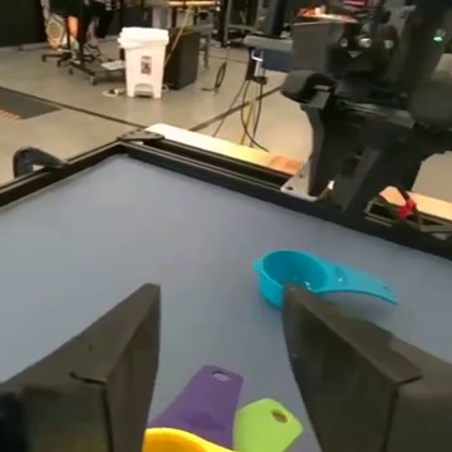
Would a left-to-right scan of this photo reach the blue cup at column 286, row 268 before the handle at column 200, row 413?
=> no
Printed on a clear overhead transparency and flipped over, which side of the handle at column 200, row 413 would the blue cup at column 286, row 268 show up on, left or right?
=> left
